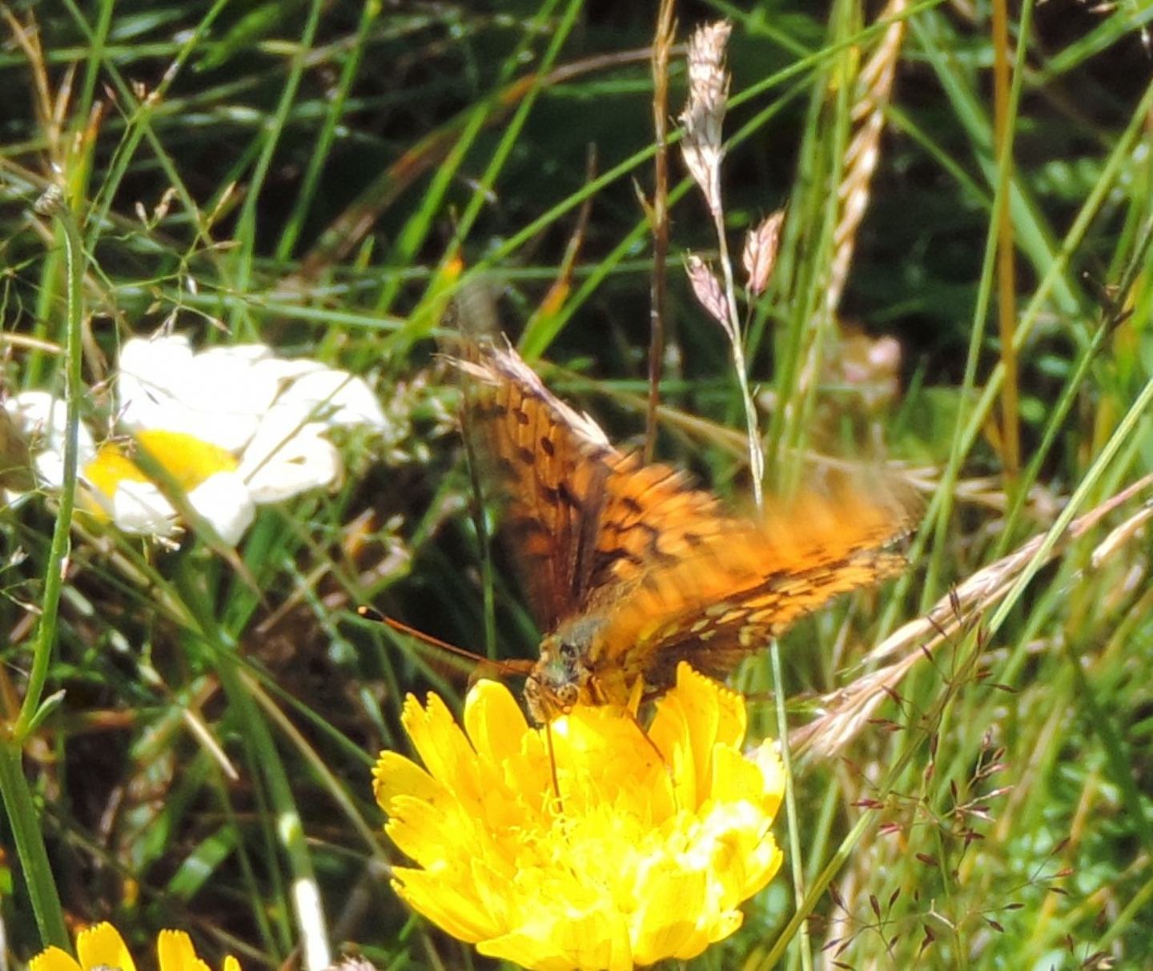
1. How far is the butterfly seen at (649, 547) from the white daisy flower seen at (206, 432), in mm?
57 mm
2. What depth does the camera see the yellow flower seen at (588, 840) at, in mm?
That's 233 mm.
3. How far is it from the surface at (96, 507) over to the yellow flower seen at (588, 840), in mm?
I'd say 60 mm.
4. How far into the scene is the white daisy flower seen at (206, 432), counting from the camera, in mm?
The white daisy flower seen at (206, 432) sits about 279 mm away.
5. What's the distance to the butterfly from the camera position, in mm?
The camera is 250 mm from the butterfly.
